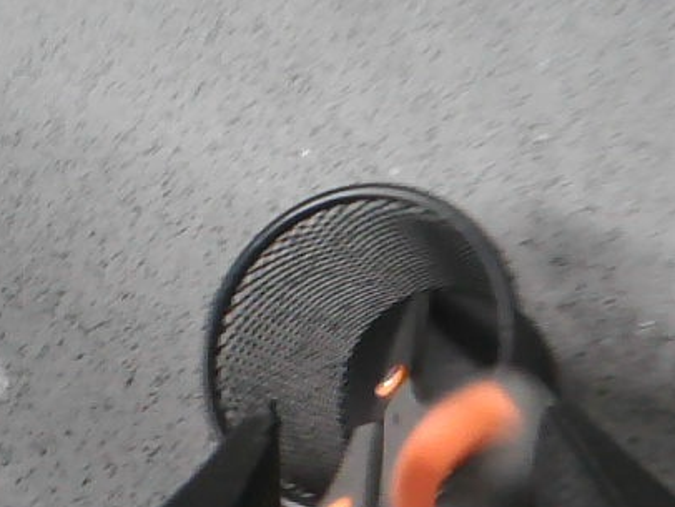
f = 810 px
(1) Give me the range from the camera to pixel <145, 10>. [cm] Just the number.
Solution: 41.6
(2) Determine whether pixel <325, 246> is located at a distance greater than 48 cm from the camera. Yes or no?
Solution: no
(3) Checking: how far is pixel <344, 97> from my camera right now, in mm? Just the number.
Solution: 355
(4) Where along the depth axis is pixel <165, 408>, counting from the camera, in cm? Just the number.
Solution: 34.1
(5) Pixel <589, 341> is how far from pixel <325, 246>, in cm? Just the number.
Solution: 10.6
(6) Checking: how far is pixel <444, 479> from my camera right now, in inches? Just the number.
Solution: 6.3
